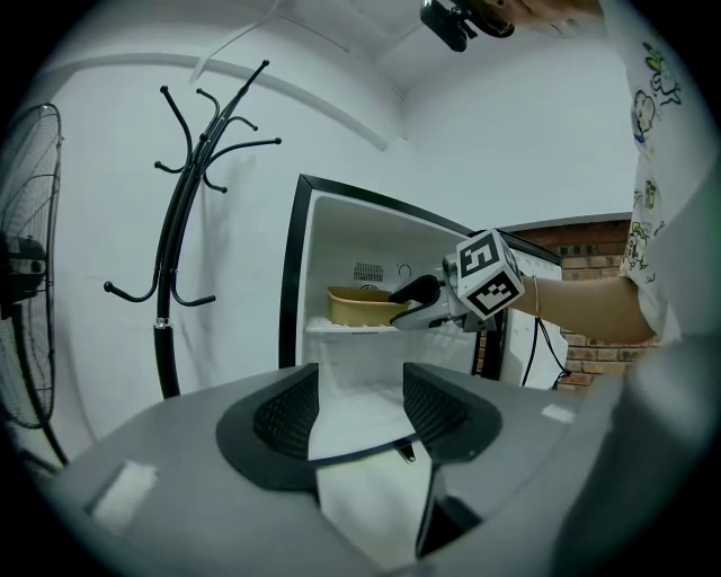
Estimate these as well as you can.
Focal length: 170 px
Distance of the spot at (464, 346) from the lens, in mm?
It's about 357 millimetres away.
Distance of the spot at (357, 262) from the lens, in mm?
About 461 millimetres from the camera.
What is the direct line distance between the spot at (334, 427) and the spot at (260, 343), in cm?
About 40.3 centimetres.
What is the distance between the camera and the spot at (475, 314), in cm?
About 20.2 centimetres.
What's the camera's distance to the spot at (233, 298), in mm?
Maybe 500 millimetres.
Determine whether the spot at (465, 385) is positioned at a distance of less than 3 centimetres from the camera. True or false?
false
